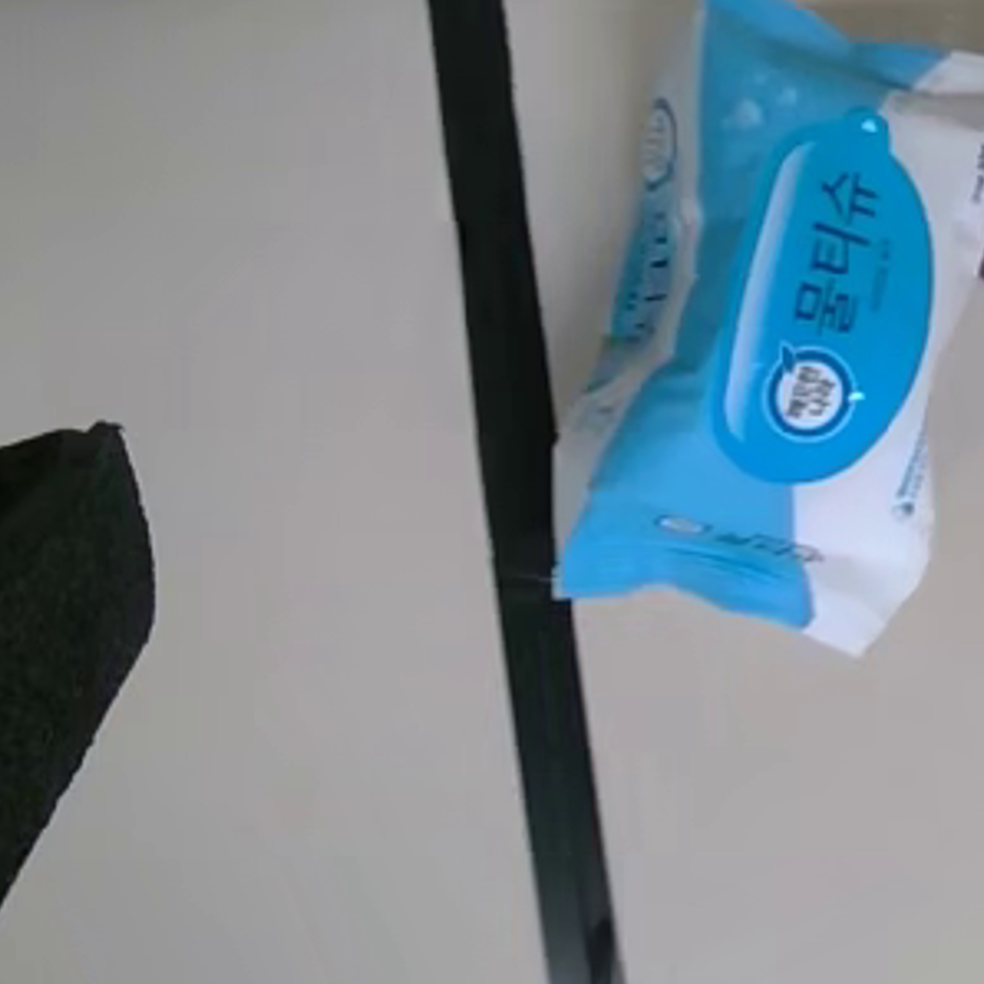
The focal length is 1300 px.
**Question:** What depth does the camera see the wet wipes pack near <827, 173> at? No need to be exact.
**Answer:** 0.28 m

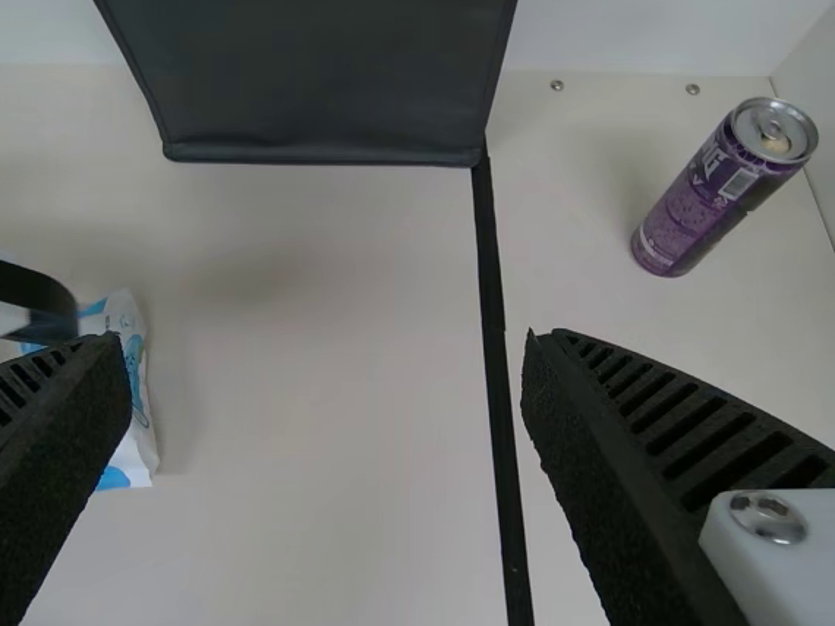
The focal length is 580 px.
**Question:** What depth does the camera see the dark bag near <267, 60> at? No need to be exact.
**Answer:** 0.44 m

